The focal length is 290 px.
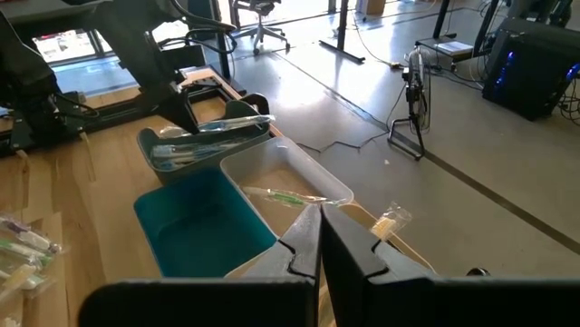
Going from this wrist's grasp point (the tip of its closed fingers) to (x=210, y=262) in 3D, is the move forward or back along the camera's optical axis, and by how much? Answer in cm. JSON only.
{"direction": "forward", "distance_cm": 28.6}

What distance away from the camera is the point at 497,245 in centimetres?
140.0

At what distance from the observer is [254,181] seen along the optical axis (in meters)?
0.51

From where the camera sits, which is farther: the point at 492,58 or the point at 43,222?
the point at 492,58

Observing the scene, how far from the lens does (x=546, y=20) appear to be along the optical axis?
2313mm

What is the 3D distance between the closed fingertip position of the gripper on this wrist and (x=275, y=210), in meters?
0.36

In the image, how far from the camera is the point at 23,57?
0.51 metres

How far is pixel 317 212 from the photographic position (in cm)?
9.5

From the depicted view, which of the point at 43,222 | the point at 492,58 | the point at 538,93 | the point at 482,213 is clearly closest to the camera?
the point at 43,222

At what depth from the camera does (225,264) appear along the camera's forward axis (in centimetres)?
39.2

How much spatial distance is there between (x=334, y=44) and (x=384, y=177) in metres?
2.22

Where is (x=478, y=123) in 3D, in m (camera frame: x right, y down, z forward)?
(1.381, -0.297, 2.203)

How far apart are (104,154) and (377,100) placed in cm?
226.1

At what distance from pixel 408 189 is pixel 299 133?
0.85 m

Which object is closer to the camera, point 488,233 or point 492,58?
point 488,233

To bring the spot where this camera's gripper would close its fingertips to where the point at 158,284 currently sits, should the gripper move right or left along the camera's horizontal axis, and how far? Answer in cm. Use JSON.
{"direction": "left", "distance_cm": 2.7}

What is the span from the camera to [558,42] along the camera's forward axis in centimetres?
203.2

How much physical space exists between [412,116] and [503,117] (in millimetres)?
1081

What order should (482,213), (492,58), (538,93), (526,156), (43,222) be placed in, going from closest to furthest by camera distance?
1. (43,222)
2. (482,213)
3. (526,156)
4. (538,93)
5. (492,58)

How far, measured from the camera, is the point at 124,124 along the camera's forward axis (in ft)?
2.16

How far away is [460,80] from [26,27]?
309.0 cm

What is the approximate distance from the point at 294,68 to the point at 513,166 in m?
2.08

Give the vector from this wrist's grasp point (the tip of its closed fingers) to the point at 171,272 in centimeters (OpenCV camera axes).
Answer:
(-17.5, 12.5, 27.6)

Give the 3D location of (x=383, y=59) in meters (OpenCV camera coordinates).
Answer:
(0.939, -1.106, 3.118)

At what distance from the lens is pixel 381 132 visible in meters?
2.13

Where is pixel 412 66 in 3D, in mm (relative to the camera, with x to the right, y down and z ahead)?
(709, -583, 1767)

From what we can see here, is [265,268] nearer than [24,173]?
Yes
